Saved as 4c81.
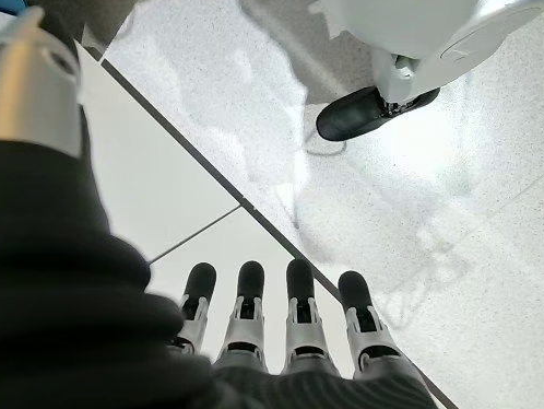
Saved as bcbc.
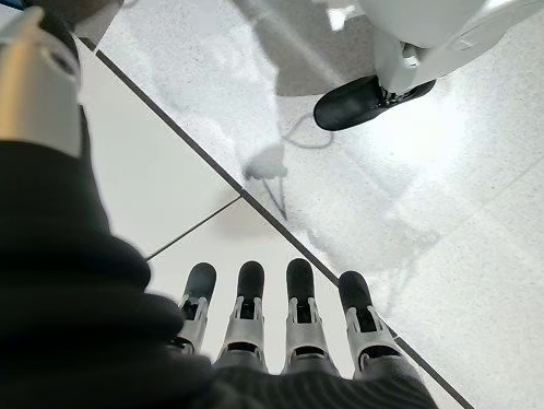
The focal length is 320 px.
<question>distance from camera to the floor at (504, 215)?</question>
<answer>Estimated at 21.8 inches.</answer>
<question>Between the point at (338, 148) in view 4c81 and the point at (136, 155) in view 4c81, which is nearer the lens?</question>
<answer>The point at (136, 155) in view 4c81 is nearer.</answer>
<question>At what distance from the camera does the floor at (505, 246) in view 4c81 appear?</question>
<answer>Estimated at 21.3 inches.</answer>
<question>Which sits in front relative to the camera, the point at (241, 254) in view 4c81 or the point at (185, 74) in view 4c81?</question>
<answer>That would be the point at (241, 254) in view 4c81.</answer>
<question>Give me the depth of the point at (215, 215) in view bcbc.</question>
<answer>Its depth is about 15.9 inches.</answer>
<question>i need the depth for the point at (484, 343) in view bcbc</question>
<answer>Its depth is about 23.5 inches.</answer>
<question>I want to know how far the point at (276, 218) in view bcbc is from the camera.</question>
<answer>The point at (276, 218) in view bcbc sits about 24.3 inches away.</answer>
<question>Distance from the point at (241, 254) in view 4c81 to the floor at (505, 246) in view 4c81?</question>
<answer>About 17.3 inches.</answer>
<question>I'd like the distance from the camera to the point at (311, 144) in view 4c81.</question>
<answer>That's 22.7 inches.</answer>
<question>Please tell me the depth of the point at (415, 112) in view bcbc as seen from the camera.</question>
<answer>It's 21.6 inches away.</answer>
